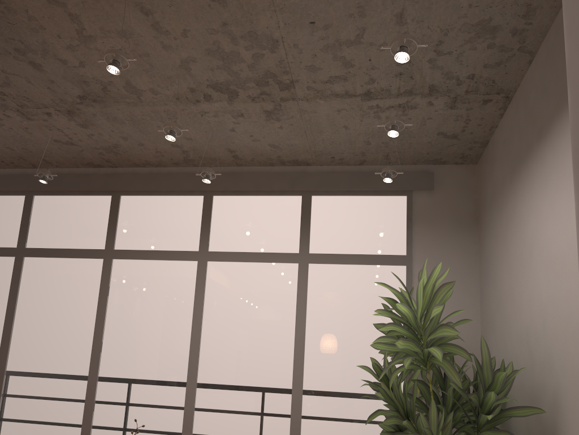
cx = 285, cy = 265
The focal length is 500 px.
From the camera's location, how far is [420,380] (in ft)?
11.3

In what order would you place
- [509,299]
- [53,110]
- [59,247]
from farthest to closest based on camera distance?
1. [59,247]
2. [53,110]
3. [509,299]

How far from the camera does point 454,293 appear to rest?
457 centimetres

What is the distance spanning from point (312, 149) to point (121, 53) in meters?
2.28

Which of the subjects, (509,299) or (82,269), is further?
(82,269)

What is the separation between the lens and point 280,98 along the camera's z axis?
149 inches

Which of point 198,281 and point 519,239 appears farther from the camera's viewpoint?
point 198,281

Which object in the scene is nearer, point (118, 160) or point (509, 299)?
point (509, 299)

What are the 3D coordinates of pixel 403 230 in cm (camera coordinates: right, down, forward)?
(112, -34, 475)

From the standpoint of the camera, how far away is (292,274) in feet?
15.8

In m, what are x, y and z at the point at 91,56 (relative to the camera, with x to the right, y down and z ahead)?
(-1.32, -1.43, 3.40)

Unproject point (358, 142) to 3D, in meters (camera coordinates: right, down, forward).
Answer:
(0.65, -1.10, 4.46)

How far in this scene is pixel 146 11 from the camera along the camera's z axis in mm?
2928

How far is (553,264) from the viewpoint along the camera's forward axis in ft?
9.00

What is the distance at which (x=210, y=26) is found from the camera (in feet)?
9.96

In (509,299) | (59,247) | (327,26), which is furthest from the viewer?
(59,247)

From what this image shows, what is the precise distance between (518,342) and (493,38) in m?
1.93

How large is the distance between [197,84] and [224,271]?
6.16ft

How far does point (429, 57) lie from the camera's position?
321cm

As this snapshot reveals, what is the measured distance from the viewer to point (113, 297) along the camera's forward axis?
200 inches

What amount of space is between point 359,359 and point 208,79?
2.71m

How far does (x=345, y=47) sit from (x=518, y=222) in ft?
5.40

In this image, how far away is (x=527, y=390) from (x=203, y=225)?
327cm
